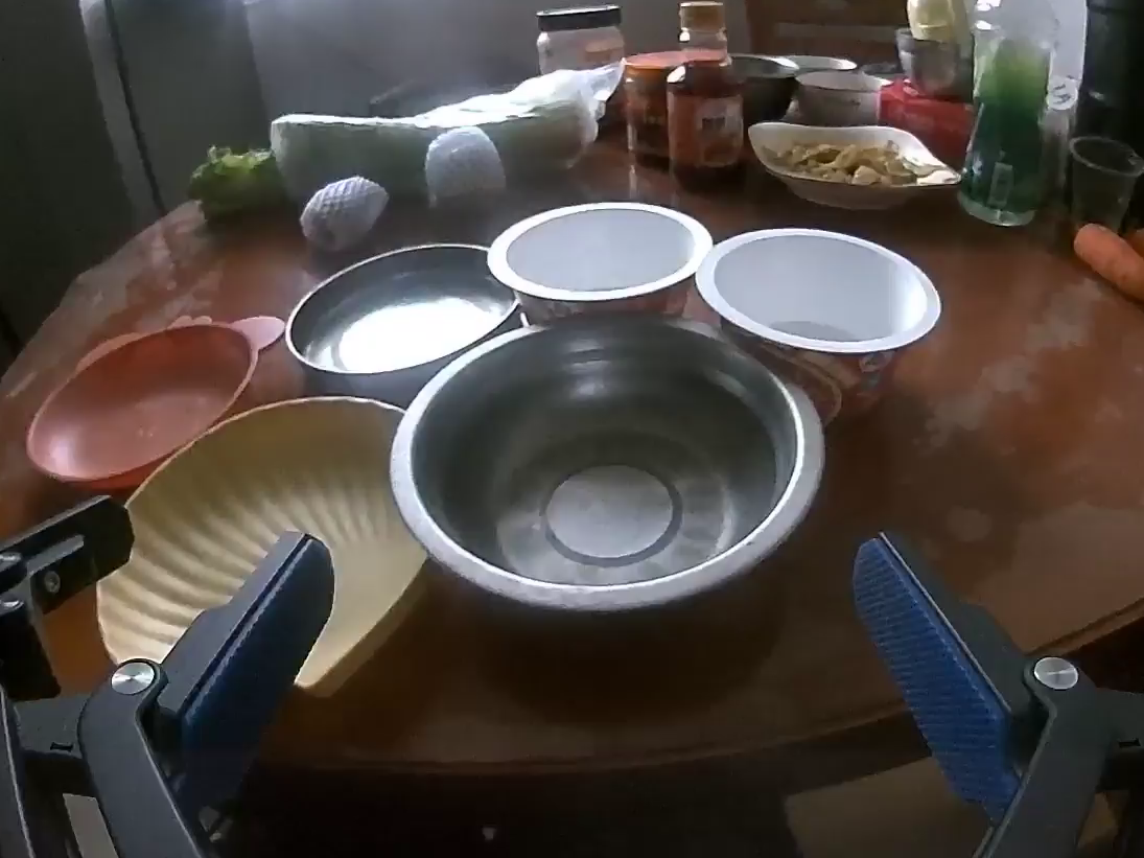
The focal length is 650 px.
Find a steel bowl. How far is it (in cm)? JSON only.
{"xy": [606, 465], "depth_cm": 26.0}
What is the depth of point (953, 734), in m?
0.07
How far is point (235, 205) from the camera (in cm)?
55.1
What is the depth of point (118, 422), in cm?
29.4
